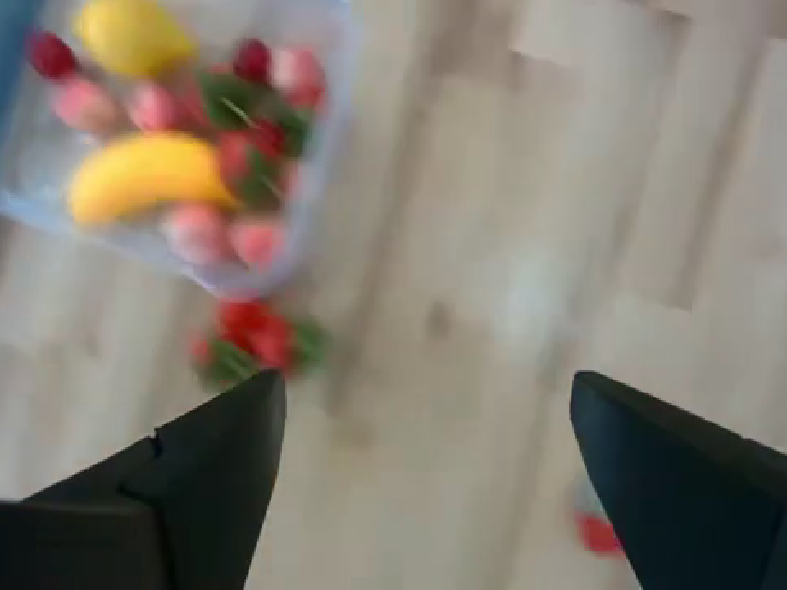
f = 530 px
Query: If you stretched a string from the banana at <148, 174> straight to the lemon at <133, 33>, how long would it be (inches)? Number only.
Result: 2.8
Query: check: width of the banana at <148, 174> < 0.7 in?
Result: nope
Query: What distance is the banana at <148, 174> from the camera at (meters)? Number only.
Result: 0.268
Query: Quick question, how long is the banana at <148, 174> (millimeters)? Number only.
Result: 79
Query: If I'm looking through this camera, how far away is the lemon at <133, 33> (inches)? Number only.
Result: 10.4
